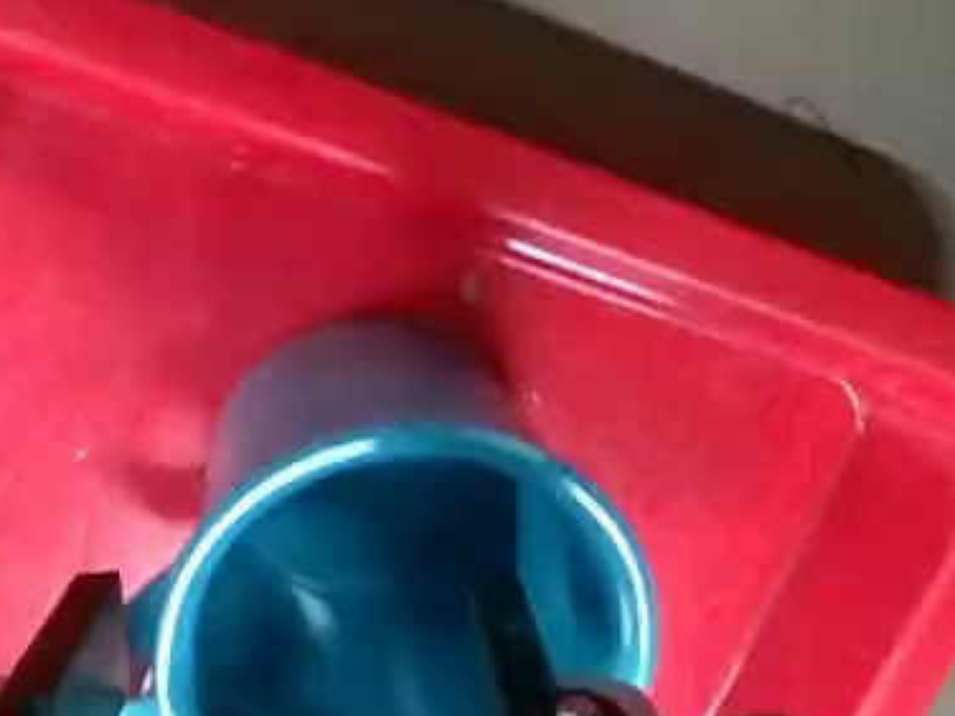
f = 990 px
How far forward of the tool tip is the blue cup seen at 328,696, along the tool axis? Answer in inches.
0.7 inches
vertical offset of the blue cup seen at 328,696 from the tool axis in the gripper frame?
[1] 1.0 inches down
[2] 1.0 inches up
[1] 1.0 inches down
